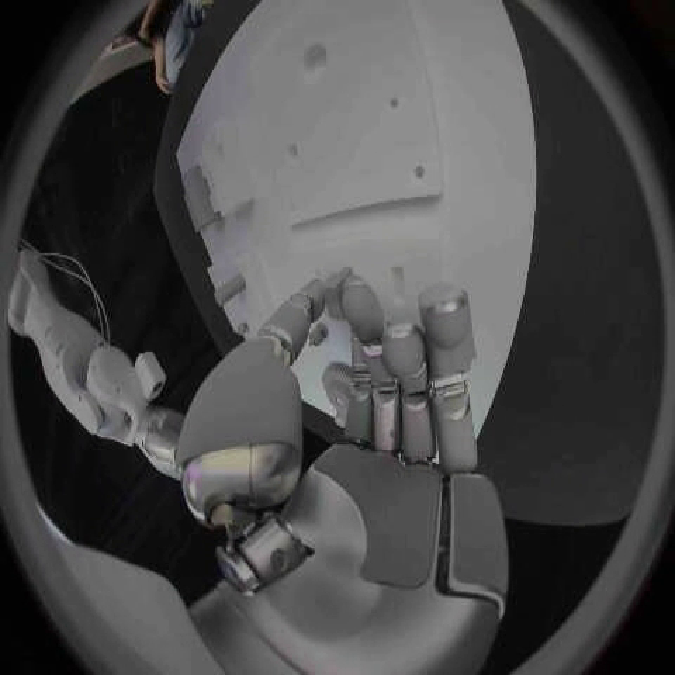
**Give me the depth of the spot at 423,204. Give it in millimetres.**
Somewhere near 92 mm.

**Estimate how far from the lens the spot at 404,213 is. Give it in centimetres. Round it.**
Roughly 10 cm from the viewpoint.

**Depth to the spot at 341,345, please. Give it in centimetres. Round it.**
Roughly 19 cm from the viewpoint.

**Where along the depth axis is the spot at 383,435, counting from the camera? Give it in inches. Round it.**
The camera is 4 in from the spot at 383,435.

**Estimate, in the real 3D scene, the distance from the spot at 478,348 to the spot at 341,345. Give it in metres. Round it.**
Around 0.12 m.

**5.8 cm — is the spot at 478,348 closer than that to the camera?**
no

